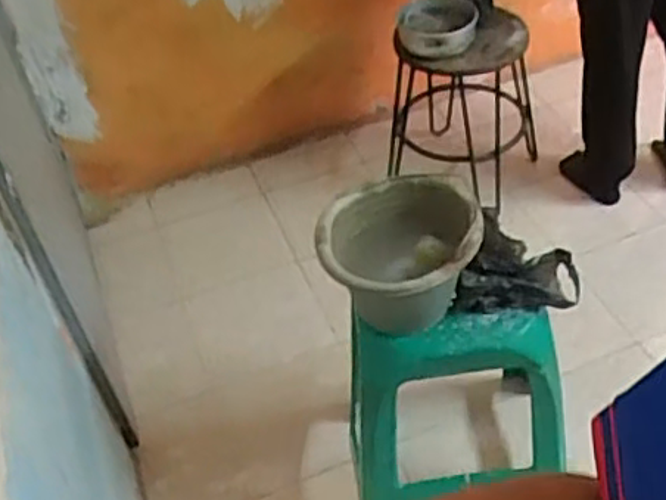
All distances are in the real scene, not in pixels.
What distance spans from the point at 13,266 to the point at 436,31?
1244mm

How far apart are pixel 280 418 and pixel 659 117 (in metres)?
1.365

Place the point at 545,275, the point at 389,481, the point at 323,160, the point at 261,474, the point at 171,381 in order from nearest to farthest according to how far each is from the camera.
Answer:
the point at 545,275, the point at 389,481, the point at 261,474, the point at 171,381, the point at 323,160

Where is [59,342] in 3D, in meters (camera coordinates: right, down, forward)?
(-0.455, 0.156, 1.457)

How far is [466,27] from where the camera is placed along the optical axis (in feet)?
6.977

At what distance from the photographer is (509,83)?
252.3cm

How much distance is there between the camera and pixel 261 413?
1996mm

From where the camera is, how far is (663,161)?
253.5cm

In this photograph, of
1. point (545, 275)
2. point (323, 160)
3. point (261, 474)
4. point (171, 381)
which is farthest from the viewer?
point (323, 160)

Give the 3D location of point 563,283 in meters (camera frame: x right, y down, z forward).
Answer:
(0.375, 0.055, 1.342)

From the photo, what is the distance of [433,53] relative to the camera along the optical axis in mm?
2153

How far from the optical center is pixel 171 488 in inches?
72.36

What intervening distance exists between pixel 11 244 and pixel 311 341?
0.924 metres

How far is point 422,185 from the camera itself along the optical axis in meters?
1.387

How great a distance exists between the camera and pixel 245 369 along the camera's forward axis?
214.6cm

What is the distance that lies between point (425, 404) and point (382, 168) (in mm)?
1028

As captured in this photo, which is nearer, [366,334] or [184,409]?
[366,334]

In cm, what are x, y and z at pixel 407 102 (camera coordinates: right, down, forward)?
(22.2, -43.6, 247.9)

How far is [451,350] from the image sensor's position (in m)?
1.364

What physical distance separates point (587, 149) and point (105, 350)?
1482 mm

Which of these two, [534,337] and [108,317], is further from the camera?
[108,317]

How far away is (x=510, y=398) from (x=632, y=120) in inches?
38.40

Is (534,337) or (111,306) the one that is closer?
(534,337)
